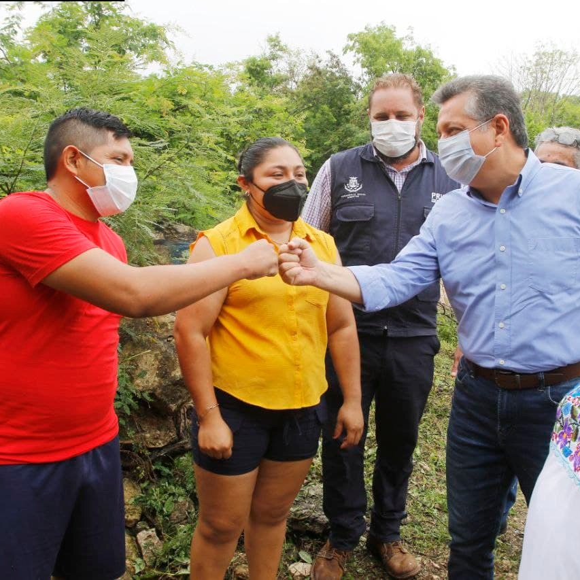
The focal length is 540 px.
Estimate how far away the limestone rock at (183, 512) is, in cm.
321.7
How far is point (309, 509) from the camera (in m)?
3.35
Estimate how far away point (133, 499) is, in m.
3.13
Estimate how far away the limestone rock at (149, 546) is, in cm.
297.7
